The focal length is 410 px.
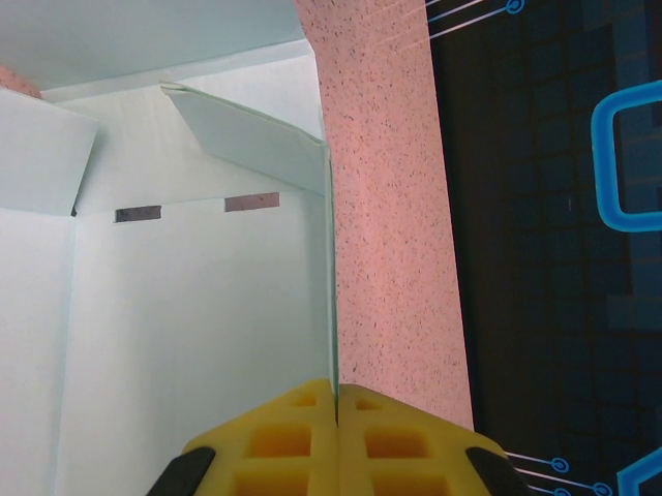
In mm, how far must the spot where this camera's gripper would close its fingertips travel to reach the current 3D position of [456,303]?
395

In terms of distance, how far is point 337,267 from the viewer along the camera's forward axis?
29.1 cm

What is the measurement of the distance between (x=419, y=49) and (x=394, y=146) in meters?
0.13

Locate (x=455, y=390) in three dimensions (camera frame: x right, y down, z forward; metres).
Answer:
(0.137, 0.153, 0.448)

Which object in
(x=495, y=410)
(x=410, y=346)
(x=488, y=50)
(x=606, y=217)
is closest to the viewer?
(x=410, y=346)

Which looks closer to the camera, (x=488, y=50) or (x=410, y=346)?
(x=410, y=346)

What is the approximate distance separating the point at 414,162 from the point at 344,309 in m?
0.18

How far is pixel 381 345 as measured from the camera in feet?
1.08

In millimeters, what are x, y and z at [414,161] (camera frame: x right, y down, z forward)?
(80, -89, 398)

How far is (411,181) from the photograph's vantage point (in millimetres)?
389

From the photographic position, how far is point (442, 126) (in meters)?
0.48

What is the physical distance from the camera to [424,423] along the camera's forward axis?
71 millimetres

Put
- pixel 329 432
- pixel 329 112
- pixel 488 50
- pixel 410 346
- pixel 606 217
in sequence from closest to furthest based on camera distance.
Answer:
pixel 329 432, pixel 329 112, pixel 410 346, pixel 606 217, pixel 488 50

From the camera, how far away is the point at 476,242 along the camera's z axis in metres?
0.48

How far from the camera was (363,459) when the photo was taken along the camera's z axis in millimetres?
60

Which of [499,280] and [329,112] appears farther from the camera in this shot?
[499,280]

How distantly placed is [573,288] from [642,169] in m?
0.13

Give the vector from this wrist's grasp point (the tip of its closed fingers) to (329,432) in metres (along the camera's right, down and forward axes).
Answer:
(-0.002, -0.004, -0.025)

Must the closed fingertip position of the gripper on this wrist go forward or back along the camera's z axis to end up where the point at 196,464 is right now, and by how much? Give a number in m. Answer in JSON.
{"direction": "back", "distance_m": 0.034}

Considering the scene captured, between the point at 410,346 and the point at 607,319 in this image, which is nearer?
the point at 410,346

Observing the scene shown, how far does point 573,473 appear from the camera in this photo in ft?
1.47

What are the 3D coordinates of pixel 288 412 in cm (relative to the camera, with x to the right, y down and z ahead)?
(-0.8, 3.0, 7.5)

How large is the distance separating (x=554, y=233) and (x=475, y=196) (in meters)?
0.09

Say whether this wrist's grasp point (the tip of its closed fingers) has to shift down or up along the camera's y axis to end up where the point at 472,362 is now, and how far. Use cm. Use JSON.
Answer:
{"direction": "down", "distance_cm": 10.1}

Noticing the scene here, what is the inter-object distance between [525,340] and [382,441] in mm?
447

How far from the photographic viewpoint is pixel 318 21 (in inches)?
11.34

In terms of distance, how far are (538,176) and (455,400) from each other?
0.850 feet
